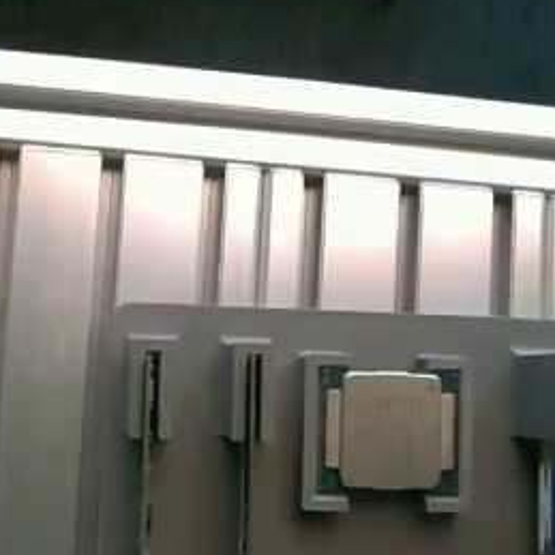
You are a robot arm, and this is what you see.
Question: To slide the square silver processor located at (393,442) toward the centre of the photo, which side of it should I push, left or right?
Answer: right

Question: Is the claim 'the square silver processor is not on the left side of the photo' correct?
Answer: yes

